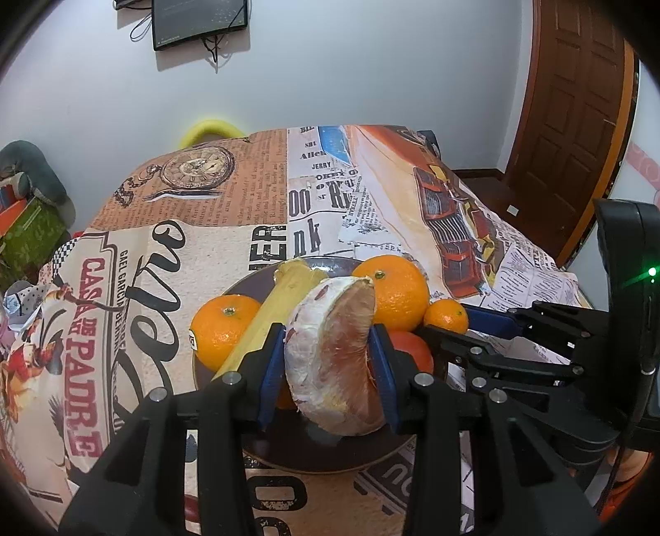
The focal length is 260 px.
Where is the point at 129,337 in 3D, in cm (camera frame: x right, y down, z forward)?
(-18.1, 6.3, 17.1)

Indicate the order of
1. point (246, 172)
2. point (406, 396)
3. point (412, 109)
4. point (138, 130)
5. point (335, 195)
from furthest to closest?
point (412, 109)
point (138, 130)
point (246, 172)
point (335, 195)
point (406, 396)

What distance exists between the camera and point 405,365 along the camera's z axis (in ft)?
0.279

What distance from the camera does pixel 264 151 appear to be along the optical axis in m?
0.409

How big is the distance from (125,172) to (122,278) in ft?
3.532

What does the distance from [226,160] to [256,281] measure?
0.899 ft

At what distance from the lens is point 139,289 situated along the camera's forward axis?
0.673 ft

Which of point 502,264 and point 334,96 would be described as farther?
point 334,96

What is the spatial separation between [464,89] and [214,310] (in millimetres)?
1742

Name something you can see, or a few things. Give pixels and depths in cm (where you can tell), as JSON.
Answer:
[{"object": "wooden door", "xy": [574, 123]}, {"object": "wall screen", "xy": [199, 20]}, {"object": "dark plate", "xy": [288, 450], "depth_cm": 12.3}, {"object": "peeled pomelo wedge", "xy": [334, 354], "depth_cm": 10.6}]

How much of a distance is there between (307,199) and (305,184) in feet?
0.121

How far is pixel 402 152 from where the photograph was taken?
396 millimetres

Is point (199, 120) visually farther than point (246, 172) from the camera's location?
Yes

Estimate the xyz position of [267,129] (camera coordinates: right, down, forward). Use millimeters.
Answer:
(-291, -641, 1030)

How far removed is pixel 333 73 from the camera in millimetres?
919

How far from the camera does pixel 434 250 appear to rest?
0.867 ft

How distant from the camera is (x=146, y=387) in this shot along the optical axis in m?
0.147

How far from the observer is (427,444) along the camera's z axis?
4.8 cm
